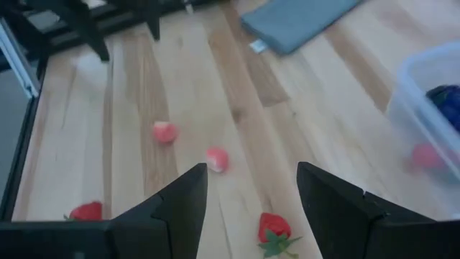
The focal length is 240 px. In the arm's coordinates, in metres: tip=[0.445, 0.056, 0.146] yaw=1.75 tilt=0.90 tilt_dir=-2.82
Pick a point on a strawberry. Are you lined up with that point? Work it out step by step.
Strawberry: pixel (274, 229)
Spot straight below the gripper: (266, 220)
Offset right in the picture ≈ 0.006 m
Offset up in the picture ≈ -0.009 m
Picture right, in the arm's axes = (cos(yaw), sin(yaw)) = (cos(1.75), sin(1.75)) = (-0.178, 0.984)
Picture up, in the arm's axes = (-sin(yaw), cos(yaw)) = (-0.984, -0.178)
Move = offset right · picture right + offset up · picture up = 0.006 · (-0.178, 0.984) + (-0.009) · (-0.984, -0.178) = (0.008, 0.008) m
Goal = tip + move = (0.445, 0.056) + (0.008, 0.008) = (0.453, 0.064) m
Length of the move = √(0.008² + 0.008²) = 0.011 m
Lined up (within 0.02 m)? 0.011 < 0.02, so yes
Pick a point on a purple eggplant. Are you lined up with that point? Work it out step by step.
Purple eggplant: pixel (444, 97)
Spot straight below the gripper: (266, 220)
Offset right in the picture ≈ 0.186 m
Offset up in the picture ≈ 0.109 m
Picture right, in the arm's axes = (cos(yaw), sin(yaw)) = (cos(1.75), sin(1.75)) = (-0.178, 0.984)
Picture up, in the arm's axes = (-sin(yaw), cos(yaw)) = (-0.984, -0.178)
Move = offset right · picture right + offset up · picture up = 0.186 · (-0.178, 0.984) + 0.109 · (-0.984, -0.178) = (-0.140, 0.164) m
Goal = tip + move = (0.445, 0.056) + (-0.140, 0.164) = (0.305, 0.220) m
Length of the move = √((-0.140)² + 0.164²) = 0.216 m
Lined up (within 0.02 m)? 0.216 ≥ 0.02, so no
